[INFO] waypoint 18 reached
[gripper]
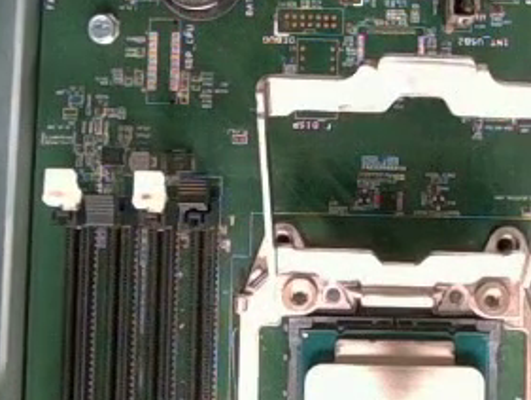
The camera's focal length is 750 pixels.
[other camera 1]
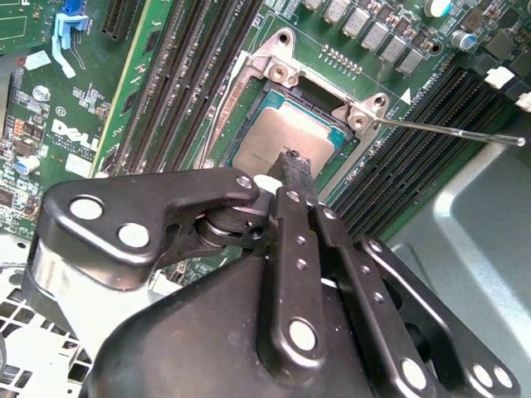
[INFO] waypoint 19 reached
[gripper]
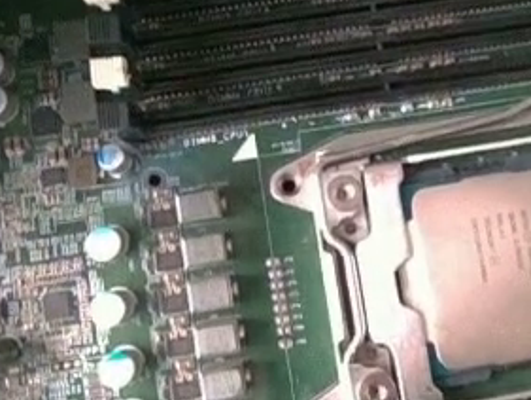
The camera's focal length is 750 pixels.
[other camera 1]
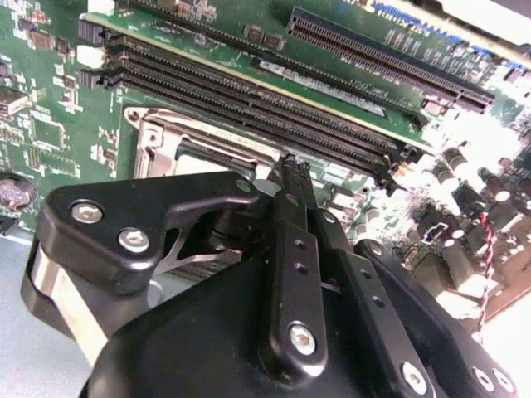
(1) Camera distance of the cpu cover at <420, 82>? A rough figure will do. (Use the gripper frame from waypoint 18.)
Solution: Somewhere near 13 centimeters.
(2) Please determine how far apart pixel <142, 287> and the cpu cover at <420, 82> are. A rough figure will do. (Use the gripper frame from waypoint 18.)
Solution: Roughly 9 centimeters in a straight line.
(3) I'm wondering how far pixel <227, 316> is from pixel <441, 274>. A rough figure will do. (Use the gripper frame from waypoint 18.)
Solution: Best guess: 5 centimeters.
